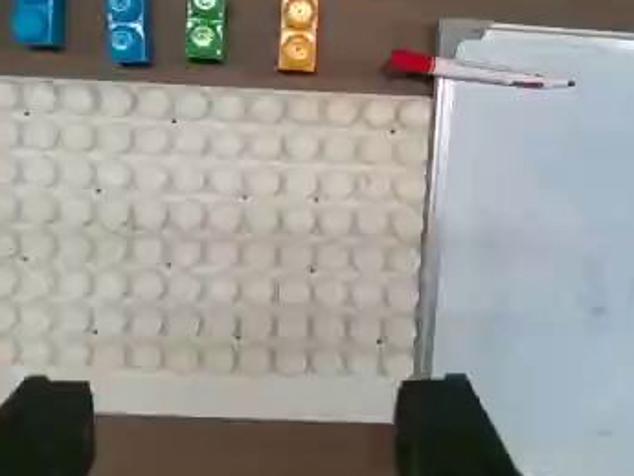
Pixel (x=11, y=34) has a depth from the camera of 59.8 cm.
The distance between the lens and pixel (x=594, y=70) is 61.4 cm.
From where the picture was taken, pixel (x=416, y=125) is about 60.3 cm away.
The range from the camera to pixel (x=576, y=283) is 65.0 cm.
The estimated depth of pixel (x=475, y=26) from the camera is 59.4 cm.
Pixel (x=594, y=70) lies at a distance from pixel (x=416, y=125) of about 16.6 cm.
